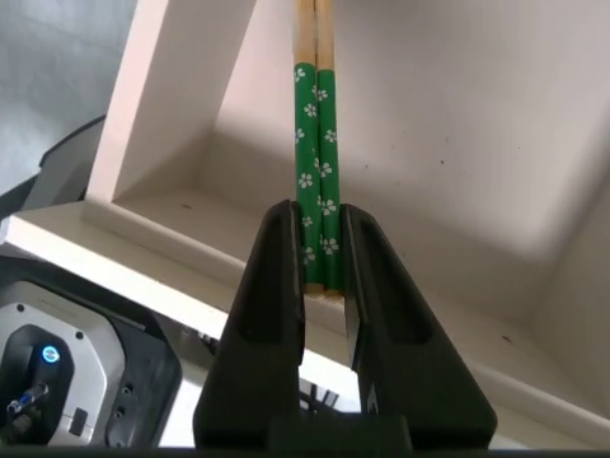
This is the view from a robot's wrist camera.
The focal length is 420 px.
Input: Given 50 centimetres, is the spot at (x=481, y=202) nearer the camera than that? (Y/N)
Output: Y
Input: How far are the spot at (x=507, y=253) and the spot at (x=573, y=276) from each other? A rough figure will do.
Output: 6 centimetres
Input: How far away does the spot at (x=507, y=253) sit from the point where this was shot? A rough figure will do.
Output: 37 centimetres
